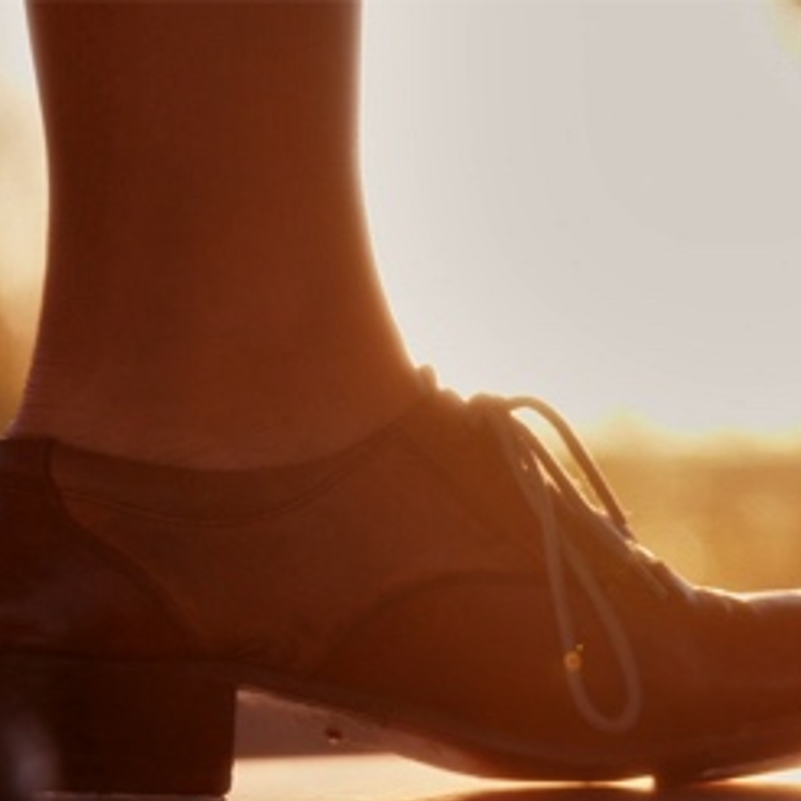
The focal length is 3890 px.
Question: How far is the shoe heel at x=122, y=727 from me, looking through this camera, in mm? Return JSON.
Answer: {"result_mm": 1032}

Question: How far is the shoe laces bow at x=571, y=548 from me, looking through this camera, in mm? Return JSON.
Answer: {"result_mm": 1050}

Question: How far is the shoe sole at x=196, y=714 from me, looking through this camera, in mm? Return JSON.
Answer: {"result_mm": 1039}

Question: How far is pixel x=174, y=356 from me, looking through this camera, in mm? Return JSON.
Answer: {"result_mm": 1049}

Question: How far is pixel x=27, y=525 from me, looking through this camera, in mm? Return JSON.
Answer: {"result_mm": 1025}

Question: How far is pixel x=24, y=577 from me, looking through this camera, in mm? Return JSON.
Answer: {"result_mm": 1027}

